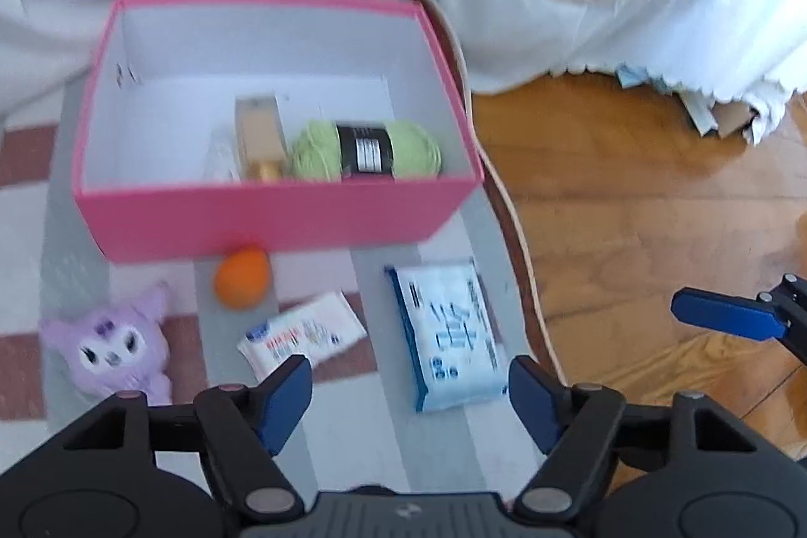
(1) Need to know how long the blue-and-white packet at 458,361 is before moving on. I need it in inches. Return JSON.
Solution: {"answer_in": 4.8}
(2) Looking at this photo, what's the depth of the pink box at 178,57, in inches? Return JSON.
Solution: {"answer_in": 15.5}
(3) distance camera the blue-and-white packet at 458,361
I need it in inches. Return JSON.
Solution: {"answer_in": 14.8}
